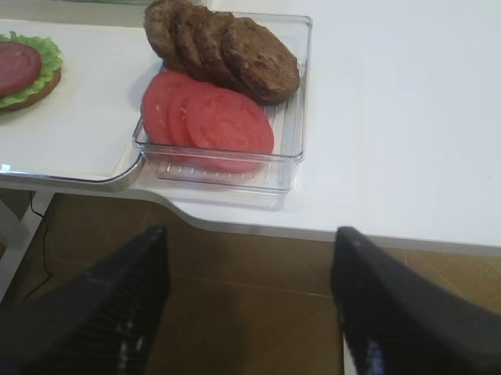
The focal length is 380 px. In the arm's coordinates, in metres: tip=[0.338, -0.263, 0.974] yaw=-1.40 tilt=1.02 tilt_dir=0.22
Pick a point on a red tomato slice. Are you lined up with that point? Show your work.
Red tomato slice: pixel (225, 120)
Where the gripper would land if lowered vertically: (268, 357)
Error right in the picture ≈ -0.032 m
Error up in the picture ≈ 0.176 m
Picture right, in the arm's axes = (cos(yaw), sin(yaw)) = (cos(-1.40), sin(-1.40)) = (0.170, -0.985)
Picture up, in the arm's axes = (-sin(yaw), cos(yaw)) = (0.985, 0.170)
Move = error right × picture right + error up × picture up = -0.032 × (0.170, -0.985) + 0.176 × (0.985, 0.170) = (0.168, 0.061) m
Target = tip + move = (0.338, -0.263) + (0.168, 0.061) = (0.506, -0.202) m
Distance to move = √(0.168² + 0.061²) = 0.179 m
Lined up (within 0.02 m)? 0.179 ≥ 0.02, so no
